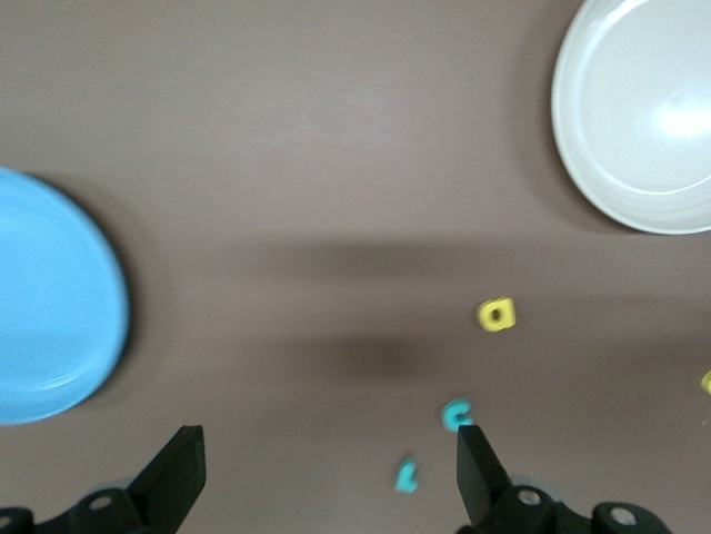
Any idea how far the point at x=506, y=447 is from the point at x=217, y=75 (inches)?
15.1 inches
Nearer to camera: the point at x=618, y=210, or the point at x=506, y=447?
The point at x=618, y=210
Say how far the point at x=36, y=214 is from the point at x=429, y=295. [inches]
12.1 inches
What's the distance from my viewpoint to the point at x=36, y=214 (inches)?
12.6 inches
